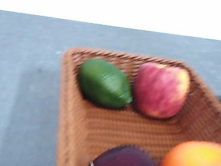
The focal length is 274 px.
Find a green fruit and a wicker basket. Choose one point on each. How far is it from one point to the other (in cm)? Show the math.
Green fruit: pixel (105, 82), depth ≈ 35.1 cm
Wicker basket: pixel (64, 149), depth ≈ 22.7 cm
Gap across the image ≈ 7.8 cm
Depth gap = 35.1 - 22.7 = 12.4 cm
Total distance = √(gap across the image² + depth gap²) = √(7.8² + 12.4²) = 14.6 cm
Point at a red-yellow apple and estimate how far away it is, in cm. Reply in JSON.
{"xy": [160, 90], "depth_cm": 33.8}
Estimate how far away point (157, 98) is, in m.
0.343
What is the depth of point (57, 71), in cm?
46.6
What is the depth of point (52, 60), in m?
0.496
